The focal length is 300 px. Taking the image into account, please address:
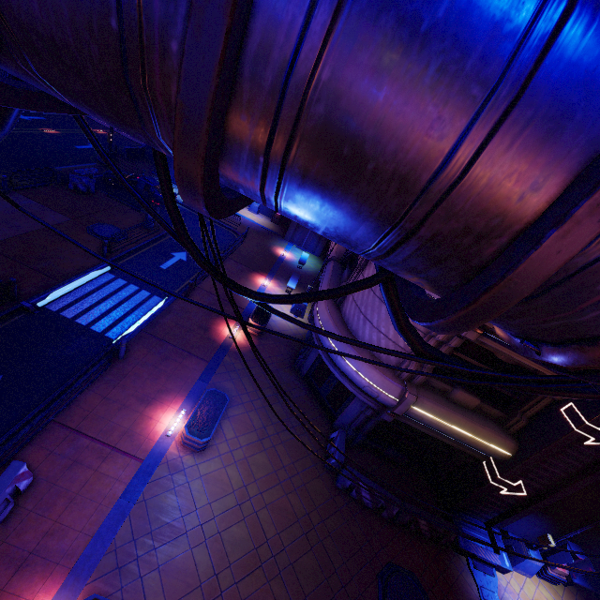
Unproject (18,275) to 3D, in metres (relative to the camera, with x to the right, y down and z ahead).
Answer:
(-12.68, -1.12, 13.50)

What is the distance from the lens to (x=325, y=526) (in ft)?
35.4

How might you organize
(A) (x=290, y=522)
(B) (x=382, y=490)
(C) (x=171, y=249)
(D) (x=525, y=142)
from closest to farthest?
(D) (x=525, y=142), (A) (x=290, y=522), (B) (x=382, y=490), (C) (x=171, y=249)

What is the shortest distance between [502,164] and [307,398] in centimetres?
1498

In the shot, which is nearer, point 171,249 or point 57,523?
point 57,523

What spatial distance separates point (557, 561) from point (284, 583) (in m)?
11.8

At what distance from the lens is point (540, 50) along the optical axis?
3.46ft

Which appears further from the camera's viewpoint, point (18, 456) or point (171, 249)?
point (171, 249)

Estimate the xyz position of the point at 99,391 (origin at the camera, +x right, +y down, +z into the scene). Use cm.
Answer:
(-740, 338, 1109)

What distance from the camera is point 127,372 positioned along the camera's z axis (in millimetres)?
12109

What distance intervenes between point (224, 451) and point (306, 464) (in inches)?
135

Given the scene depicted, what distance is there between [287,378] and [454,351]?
26.5ft

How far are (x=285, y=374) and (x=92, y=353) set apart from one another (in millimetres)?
8667

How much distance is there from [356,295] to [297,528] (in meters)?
8.79

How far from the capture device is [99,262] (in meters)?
16.3

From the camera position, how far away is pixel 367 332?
12.1 m

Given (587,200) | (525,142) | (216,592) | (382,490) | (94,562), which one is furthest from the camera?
(382,490)

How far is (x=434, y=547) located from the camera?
11.9 m

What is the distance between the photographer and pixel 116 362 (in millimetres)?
12266

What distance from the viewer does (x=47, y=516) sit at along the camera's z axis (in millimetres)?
8008

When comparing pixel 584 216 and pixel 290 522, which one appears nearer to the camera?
pixel 584 216

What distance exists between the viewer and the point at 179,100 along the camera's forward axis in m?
1.17

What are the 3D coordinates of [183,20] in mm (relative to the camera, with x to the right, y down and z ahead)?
(-446, -1070, 1147)
